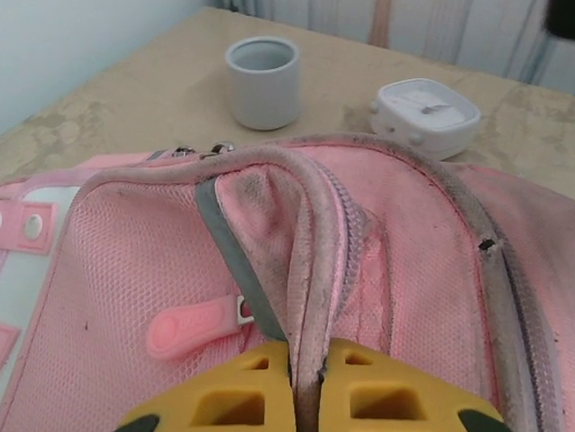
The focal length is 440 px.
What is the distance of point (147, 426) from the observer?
6.2 centimetres

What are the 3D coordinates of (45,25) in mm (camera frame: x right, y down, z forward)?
(-288, -226, 517)

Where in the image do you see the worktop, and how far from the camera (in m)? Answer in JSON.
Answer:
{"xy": [172, 92], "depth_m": 0.529}

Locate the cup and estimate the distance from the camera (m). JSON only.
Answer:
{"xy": [262, 80], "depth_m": 0.421}

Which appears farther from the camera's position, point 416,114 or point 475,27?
point 475,27

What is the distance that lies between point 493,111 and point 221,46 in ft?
1.208

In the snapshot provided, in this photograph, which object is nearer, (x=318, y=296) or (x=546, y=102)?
(x=318, y=296)

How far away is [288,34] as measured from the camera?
2.073 ft

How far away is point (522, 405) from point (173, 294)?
104 mm

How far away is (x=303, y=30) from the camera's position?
2.087 feet

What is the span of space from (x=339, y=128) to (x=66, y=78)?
363mm

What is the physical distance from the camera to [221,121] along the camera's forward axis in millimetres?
488

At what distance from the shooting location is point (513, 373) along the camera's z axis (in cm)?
9.6

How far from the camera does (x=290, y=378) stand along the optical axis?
2.92 inches

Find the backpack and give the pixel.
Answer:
[417,270]

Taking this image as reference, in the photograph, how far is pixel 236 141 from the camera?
1.514 ft

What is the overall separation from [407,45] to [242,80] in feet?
1.111

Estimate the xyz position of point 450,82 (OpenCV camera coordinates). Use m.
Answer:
(0.205, -0.168, 0.535)

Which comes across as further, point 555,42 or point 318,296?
point 555,42

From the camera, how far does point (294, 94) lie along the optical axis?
1.488 feet
